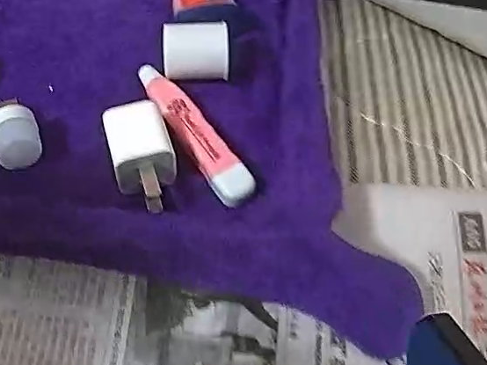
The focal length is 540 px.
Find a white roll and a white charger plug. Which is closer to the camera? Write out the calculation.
White roll: pixel (193, 47), depth ≈ 25.6 cm
White charger plug: pixel (140, 143), depth ≈ 22.0 cm
Depths: 22.0 < 25.6
Closer to the camera: white charger plug
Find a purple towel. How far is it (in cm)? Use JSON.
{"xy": [52, 16], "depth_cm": 31.0}
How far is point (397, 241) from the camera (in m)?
0.219
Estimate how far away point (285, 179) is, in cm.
22.1
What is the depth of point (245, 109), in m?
0.262
